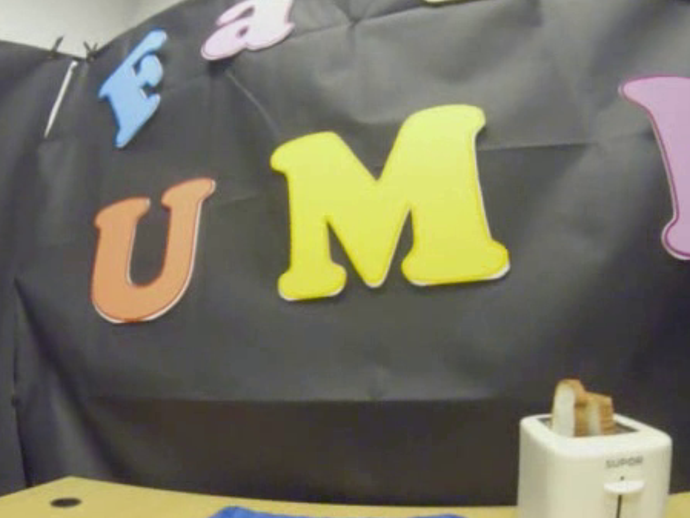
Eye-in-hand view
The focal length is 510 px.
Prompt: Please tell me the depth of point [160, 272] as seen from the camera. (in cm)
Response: 87.0

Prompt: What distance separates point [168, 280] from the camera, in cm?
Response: 85.6

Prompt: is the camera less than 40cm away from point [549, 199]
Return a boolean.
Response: False

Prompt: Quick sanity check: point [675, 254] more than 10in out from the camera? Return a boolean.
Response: True

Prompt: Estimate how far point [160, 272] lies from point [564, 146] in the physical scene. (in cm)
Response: 71.3

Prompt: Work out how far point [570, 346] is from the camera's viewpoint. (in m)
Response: 0.574

